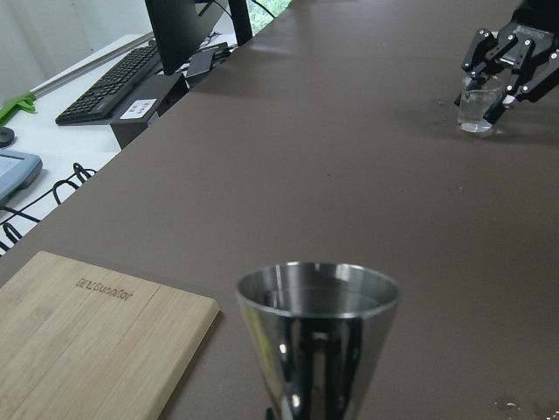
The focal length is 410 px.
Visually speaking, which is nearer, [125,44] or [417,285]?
[417,285]

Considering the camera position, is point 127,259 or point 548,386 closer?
point 548,386

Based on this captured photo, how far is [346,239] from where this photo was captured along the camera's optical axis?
0.44 meters

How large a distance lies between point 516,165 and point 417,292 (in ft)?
0.77

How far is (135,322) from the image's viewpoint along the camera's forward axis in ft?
1.23

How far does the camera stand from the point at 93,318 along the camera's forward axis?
384 mm

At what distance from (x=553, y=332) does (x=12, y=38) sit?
102.78 inches

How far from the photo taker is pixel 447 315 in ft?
1.17

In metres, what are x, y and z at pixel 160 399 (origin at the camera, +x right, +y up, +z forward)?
(-0.095, -0.148, 0.321)

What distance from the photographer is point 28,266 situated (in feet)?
1.48

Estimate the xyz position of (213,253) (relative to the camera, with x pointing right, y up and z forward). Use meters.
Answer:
(-0.074, -0.046, 0.453)

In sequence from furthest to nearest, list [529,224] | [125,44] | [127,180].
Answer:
1. [125,44]
2. [127,180]
3. [529,224]

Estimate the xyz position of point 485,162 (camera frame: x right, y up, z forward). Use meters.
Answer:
(0.255, 0.062, 0.504)

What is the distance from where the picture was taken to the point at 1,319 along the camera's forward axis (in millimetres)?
398

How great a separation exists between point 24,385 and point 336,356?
35.0cm

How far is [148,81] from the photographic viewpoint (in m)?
0.95

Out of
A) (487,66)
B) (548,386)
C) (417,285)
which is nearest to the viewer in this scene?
(548,386)

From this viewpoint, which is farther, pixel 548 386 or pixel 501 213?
pixel 501 213

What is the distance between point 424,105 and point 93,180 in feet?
1.68

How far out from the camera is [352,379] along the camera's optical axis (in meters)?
0.11

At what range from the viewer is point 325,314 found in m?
0.13

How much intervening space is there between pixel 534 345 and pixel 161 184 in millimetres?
465

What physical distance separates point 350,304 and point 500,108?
48.8cm
